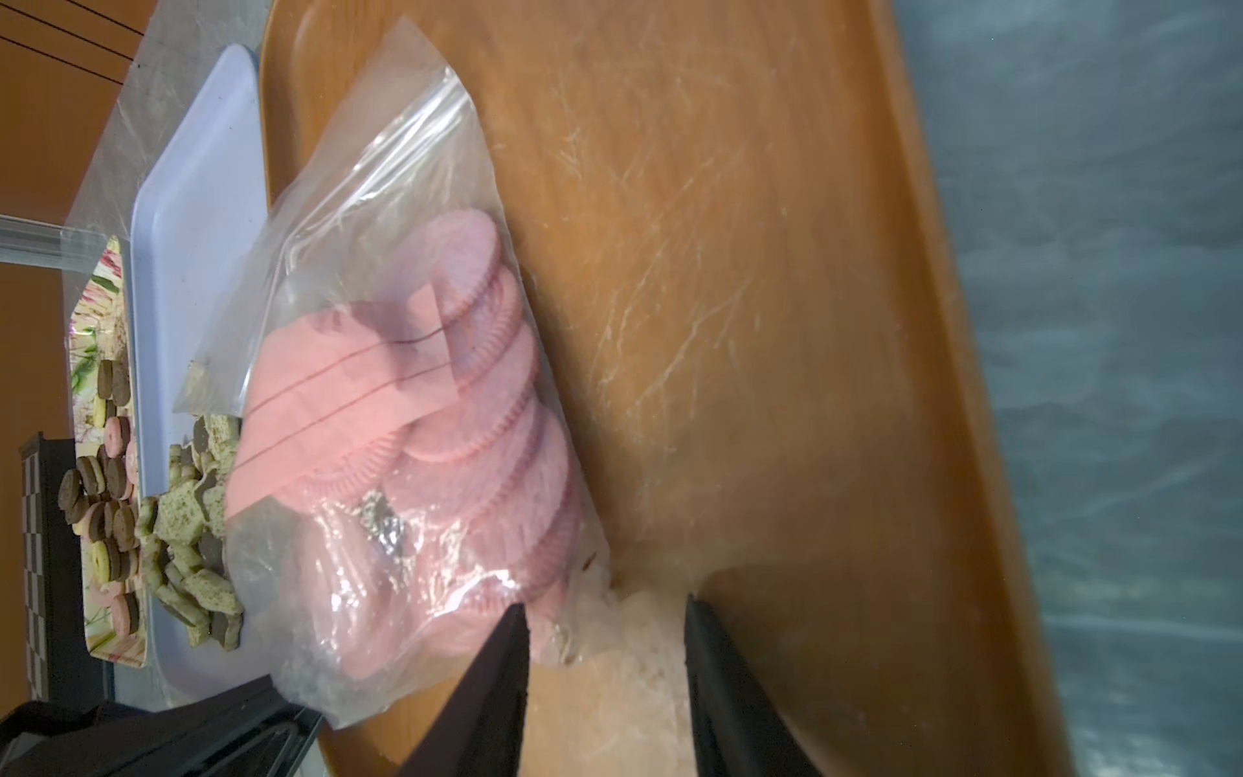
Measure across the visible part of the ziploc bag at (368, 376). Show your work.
Actual size ~ 8.2 cm
Opposite edges: (241, 415), (534, 327)
Size in the image = sqrt((534 - 241)**2 + (415 - 327)**2) = 306 px
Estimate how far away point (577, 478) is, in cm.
10.8
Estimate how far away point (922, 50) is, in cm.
7.8
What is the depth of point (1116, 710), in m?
0.065
